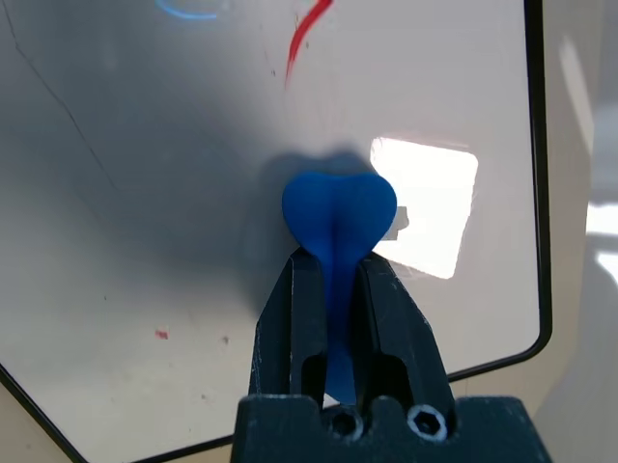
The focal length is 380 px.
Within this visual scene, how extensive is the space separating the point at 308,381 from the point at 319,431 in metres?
0.02

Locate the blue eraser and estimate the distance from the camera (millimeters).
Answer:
(338, 212), 114 millimeters

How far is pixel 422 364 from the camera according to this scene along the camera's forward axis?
8.1 centimetres

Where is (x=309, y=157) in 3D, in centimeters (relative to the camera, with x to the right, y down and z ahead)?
(0.2, -2.6, 13.4)

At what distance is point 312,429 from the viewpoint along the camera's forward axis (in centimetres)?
6.0

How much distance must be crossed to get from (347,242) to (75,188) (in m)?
0.10

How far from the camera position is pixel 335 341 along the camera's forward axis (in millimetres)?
114

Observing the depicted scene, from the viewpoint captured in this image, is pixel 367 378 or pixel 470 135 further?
pixel 470 135

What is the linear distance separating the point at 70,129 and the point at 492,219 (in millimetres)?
160

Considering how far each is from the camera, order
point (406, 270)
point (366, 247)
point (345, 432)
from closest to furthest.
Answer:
1. point (345, 432)
2. point (366, 247)
3. point (406, 270)

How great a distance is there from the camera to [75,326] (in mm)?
150

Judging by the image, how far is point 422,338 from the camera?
3.41 inches

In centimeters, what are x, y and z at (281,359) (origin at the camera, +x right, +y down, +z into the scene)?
(-0.5, 2.7, 8.1)

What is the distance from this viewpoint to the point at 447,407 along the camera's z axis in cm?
7.2

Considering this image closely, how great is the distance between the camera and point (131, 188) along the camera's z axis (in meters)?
0.13

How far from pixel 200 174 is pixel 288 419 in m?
0.10

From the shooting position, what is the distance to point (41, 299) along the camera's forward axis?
0.471ft

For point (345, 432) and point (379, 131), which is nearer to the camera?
point (345, 432)
